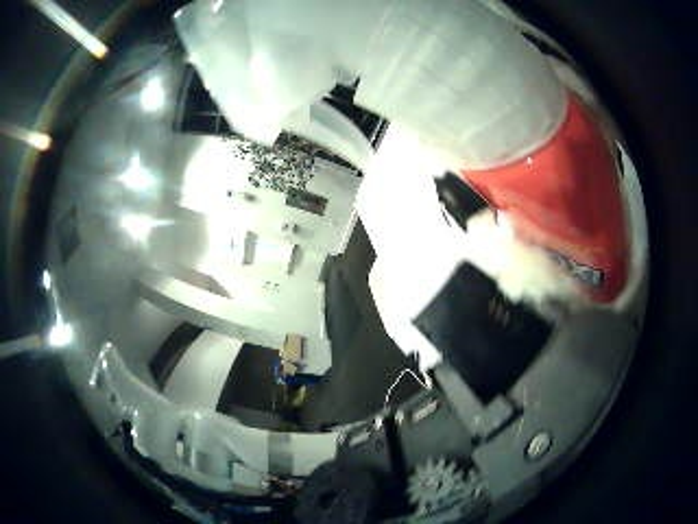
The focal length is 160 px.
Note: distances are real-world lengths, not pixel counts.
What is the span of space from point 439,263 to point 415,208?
185mm

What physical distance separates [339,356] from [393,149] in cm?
243.2

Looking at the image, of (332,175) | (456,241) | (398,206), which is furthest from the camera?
(332,175)

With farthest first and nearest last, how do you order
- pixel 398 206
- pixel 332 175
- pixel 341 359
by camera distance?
pixel 332 175, pixel 341 359, pixel 398 206

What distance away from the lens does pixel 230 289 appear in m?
3.774

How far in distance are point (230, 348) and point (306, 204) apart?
4092 millimetres

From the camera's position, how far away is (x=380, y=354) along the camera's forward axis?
4.430 ft

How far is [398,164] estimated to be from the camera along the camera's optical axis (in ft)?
1.905

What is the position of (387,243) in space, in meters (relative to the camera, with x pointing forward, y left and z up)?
(0.514, -0.128, 0.045)

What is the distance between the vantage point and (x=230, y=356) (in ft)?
10.635

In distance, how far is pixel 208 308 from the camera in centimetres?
245.6

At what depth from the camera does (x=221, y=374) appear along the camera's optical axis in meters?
2.684

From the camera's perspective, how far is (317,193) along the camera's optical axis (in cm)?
298.7

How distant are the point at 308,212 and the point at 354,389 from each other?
2.915 m

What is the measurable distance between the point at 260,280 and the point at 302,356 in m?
2.293

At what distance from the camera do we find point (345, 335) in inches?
85.15

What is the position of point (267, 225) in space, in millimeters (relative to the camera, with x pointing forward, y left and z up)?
(3109, 1566, 632)

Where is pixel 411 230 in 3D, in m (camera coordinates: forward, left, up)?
(0.409, -0.166, 0.070)

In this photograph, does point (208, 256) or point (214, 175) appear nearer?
point (214, 175)

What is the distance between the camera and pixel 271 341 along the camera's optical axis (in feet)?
8.899

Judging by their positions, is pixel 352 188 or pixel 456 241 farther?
pixel 352 188

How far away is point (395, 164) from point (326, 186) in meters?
2.608

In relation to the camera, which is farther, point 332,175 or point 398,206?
point 332,175
